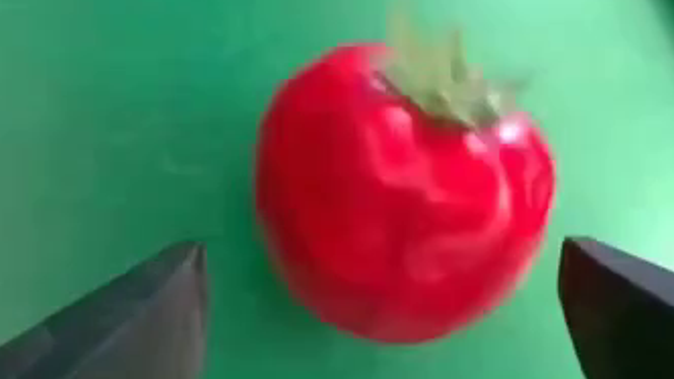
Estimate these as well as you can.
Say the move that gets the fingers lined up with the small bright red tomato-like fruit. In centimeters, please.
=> Right by 0.2 centimetres / up by 0.7 centimetres.
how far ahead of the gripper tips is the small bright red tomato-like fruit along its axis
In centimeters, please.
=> 1.7 centimetres.
